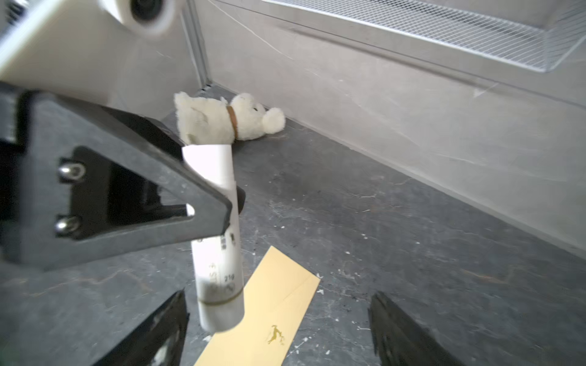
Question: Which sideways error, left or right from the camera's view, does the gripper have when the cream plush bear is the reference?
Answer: right

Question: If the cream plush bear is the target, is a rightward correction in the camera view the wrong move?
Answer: yes

